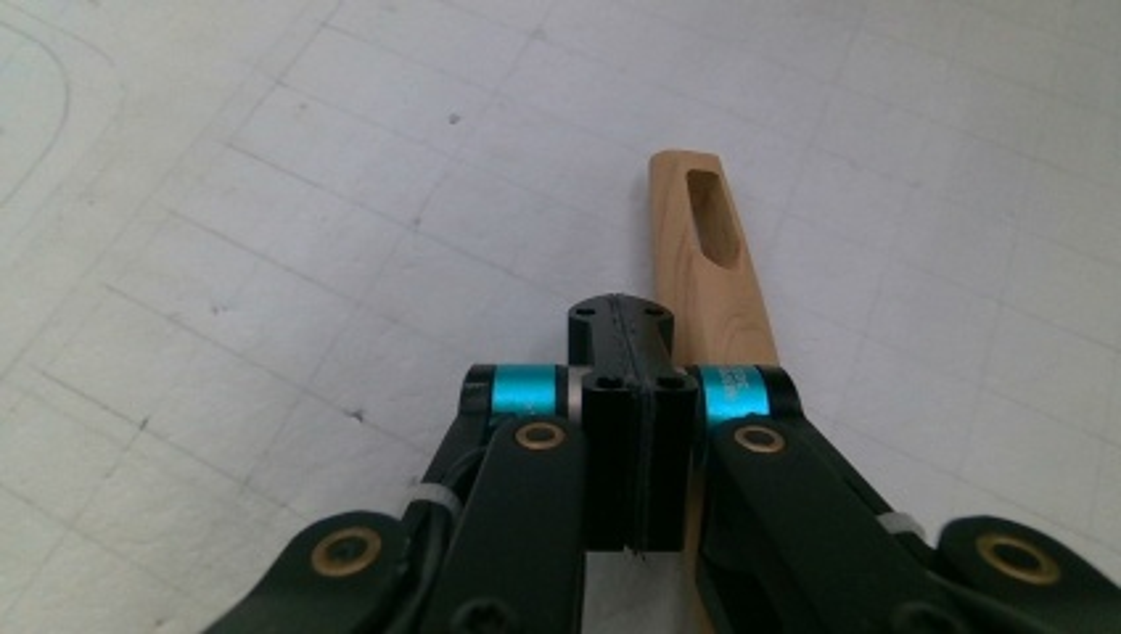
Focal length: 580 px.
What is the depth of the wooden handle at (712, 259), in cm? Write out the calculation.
True size: about 1.6 cm
Opposite edges: (655, 276), (747, 249)
Apparent size = sqrt((747 - 655)^2 + (276 - 249)^2) = 96 px
Depth = focal length * true size / apparent size = 580 * 1.6 / 96 = 9.7 cm
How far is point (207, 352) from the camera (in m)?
0.113
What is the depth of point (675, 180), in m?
0.107
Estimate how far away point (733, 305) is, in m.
0.093
